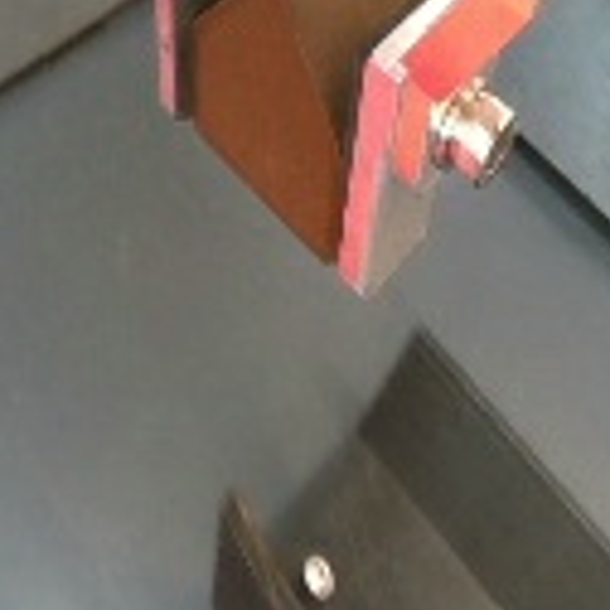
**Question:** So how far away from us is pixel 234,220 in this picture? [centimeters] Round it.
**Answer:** 35

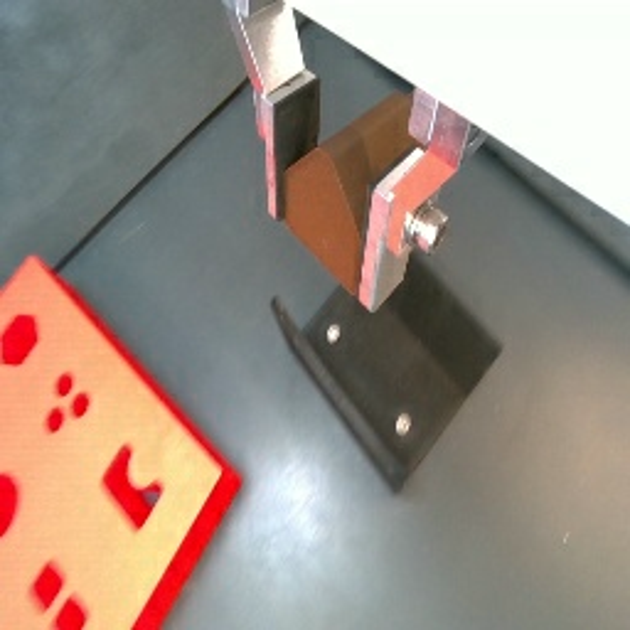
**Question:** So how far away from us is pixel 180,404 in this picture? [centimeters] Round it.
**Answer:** 32

